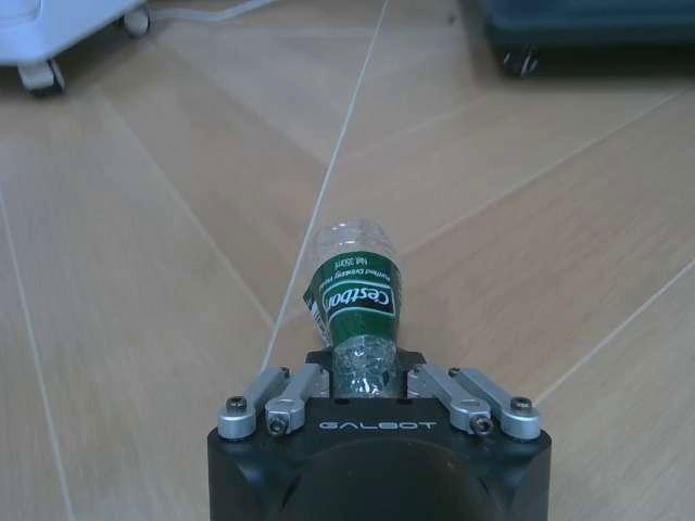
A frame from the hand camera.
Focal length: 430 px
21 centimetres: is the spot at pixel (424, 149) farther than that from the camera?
yep
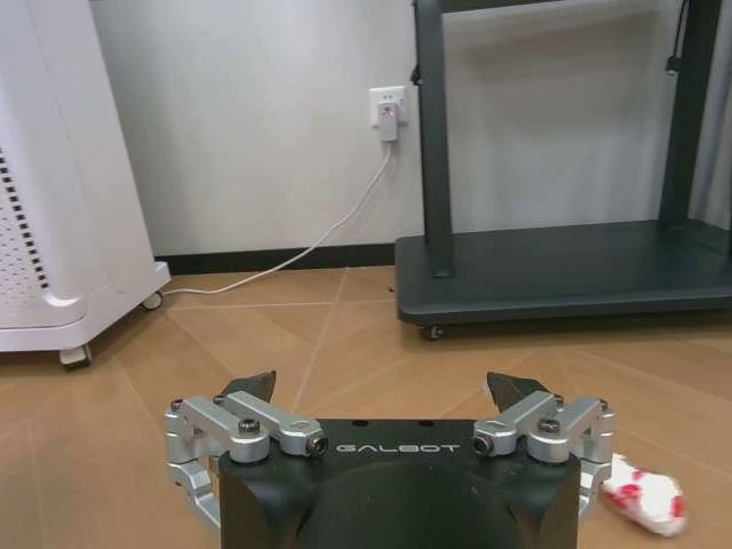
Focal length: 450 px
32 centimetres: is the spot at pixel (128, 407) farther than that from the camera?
yep
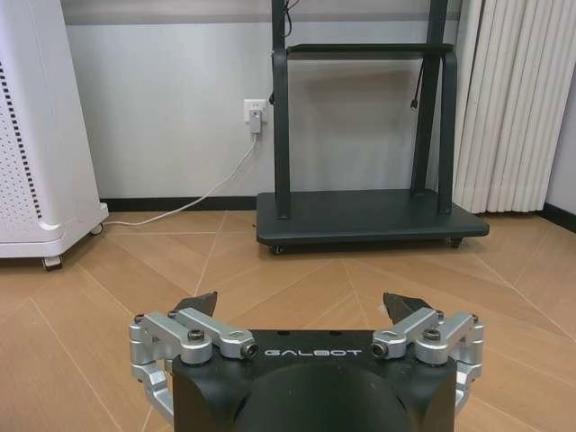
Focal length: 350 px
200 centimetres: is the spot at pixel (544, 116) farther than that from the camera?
nope
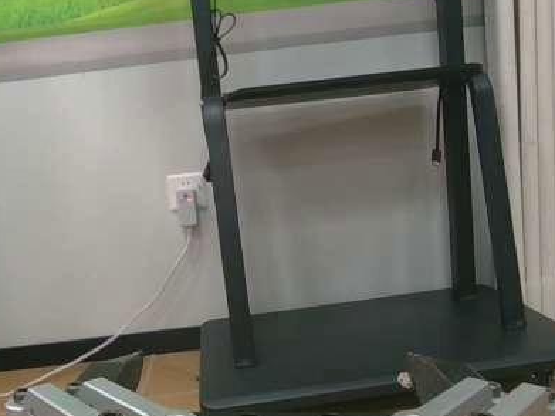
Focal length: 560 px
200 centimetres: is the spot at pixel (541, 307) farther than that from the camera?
nope
